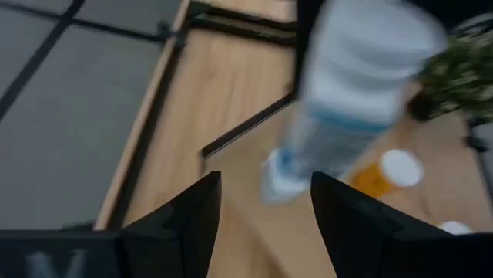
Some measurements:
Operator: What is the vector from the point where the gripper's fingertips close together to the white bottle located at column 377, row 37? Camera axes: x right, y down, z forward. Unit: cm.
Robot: 3.5, -5.5, -2.3
